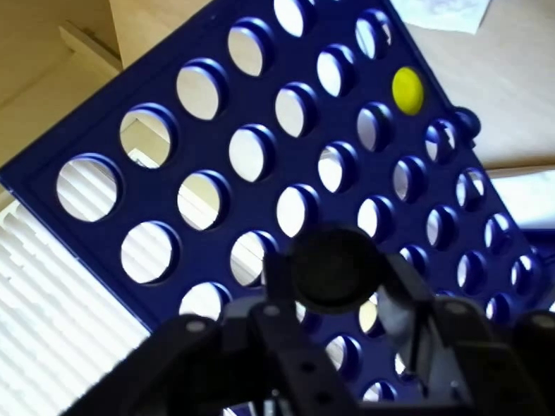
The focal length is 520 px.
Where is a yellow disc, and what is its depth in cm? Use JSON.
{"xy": [408, 91], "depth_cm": 28.2}
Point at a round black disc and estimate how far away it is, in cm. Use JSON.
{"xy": [335, 267], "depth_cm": 16.1}
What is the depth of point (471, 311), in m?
0.127
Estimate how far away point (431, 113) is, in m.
0.288
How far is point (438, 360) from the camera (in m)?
0.117
